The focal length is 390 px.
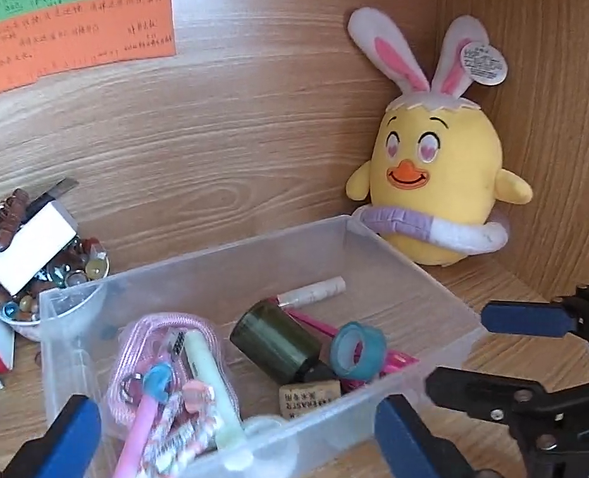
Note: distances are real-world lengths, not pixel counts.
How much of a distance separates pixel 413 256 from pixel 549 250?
0.16 meters

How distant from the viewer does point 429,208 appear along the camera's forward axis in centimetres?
34.5

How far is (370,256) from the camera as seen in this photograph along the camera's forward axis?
319 millimetres

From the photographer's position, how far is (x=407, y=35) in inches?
15.93

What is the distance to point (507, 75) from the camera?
0.35m

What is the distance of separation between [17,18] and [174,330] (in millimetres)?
280

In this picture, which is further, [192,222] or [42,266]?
[192,222]

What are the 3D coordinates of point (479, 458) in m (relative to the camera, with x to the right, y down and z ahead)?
(0.134, 0.142, 0.215)

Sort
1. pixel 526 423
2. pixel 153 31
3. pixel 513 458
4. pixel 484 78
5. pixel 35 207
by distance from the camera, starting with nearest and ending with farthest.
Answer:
pixel 526 423, pixel 513 458, pixel 35 207, pixel 153 31, pixel 484 78

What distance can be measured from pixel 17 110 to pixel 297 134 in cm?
27.3

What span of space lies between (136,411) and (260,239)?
0.16 meters

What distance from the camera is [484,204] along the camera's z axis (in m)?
0.34

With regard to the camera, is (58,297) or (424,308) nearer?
(58,297)

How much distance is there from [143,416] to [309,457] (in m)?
0.10

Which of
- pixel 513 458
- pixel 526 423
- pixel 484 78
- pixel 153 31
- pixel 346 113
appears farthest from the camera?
pixel 346 113

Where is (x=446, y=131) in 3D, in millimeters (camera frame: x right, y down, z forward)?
(143, -103, 337)

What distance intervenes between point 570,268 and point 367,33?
316 mm

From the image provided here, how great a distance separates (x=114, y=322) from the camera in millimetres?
264

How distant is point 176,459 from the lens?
15.2cm

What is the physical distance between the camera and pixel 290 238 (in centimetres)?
31.1

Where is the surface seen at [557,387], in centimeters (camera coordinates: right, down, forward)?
(23.8, 11.6, 26.7)

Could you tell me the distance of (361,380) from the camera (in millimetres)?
238

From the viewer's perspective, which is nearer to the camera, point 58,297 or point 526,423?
point 526,423
